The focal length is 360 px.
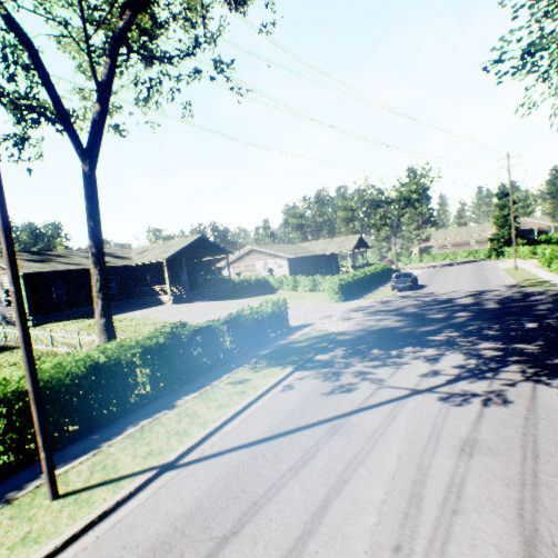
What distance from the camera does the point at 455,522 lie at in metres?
5.07

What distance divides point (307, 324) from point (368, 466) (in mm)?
15507

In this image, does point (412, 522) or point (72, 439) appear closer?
point (412, 522)

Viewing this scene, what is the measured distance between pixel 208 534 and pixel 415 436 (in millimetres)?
4612

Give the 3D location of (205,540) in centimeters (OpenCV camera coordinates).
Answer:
(-112, 398, 518)

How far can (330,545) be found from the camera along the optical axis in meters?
4.87

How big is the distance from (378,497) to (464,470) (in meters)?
1.69

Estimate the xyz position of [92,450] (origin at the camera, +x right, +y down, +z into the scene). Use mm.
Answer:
(-4502, 4164, 8242)

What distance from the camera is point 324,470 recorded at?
6647mm

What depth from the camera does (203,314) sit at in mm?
27599

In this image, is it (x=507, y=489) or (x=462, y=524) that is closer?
(x=462, y=524)

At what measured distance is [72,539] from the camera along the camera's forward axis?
544 centimetres

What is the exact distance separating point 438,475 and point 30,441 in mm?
8907

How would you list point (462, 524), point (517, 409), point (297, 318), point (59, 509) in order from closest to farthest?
1. point (462, 524)
2. point (59, 509)
3. point (517, 409)
4. point (297, 318)

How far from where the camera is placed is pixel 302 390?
1096 centimetres

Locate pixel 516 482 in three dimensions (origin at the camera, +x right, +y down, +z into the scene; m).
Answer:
(3.84, 3.33, 5.79)

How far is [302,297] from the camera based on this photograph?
33783 millimetres

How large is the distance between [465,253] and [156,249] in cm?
5768

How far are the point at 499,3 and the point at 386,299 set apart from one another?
875 inches

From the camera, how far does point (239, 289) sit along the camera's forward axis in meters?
44.8

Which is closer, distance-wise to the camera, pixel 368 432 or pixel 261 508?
pixel 261 508

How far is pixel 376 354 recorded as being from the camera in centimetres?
1399

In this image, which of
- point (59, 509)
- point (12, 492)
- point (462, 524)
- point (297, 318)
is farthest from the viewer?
point (297, 318)
